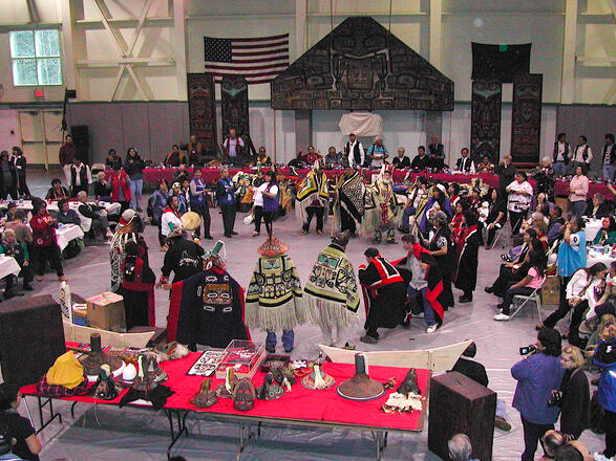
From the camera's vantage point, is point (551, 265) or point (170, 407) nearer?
point (170, 407)

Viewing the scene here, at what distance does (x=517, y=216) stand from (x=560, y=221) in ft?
7.42

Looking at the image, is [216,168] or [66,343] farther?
[216,168]

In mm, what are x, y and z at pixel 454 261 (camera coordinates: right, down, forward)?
(1925, 406, 8998)

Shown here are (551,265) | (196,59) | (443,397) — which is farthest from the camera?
(196,59)

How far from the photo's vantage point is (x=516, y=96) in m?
17.7

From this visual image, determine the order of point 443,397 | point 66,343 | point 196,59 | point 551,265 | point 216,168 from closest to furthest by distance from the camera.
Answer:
1. point 443,397
2. point 66,343
3. point 551,265
4. point 216,168
5. point 196,59

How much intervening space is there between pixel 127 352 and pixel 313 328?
8.48ft

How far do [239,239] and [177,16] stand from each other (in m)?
9.75

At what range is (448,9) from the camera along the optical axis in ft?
60.9

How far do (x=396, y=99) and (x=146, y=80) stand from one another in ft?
24.9

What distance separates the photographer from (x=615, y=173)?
1633 centimetres

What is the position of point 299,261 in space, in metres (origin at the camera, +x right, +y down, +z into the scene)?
(-0.13, 0.49, 10.90)

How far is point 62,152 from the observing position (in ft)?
60.0

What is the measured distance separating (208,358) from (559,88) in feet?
50.2

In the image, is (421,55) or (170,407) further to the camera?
(421,55)

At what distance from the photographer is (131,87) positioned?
816 inches

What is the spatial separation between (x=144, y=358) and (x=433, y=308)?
12.0 ft

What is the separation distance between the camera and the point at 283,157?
20.0 meters

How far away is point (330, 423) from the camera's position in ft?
16.5

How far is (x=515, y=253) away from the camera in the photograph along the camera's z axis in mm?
9617

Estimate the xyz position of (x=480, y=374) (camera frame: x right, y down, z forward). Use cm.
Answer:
(140, 117, 559)

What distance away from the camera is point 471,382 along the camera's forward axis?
522cm
